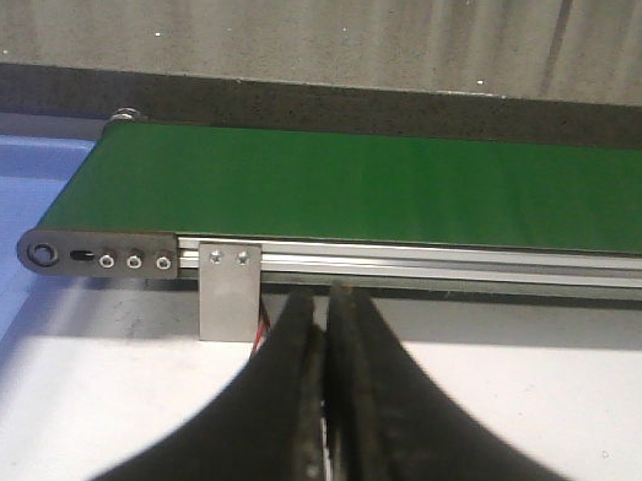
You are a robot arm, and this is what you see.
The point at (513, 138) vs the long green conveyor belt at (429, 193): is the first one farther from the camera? Yes.
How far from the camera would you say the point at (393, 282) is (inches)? About 13.7 inches.
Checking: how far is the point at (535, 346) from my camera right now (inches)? About 14.9 inches.
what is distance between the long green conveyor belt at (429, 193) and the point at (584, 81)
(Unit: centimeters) About 26.5 centimeters.
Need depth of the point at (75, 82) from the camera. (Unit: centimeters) About 48.0 centimeters.
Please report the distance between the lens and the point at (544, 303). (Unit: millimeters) About 412 millimeters.
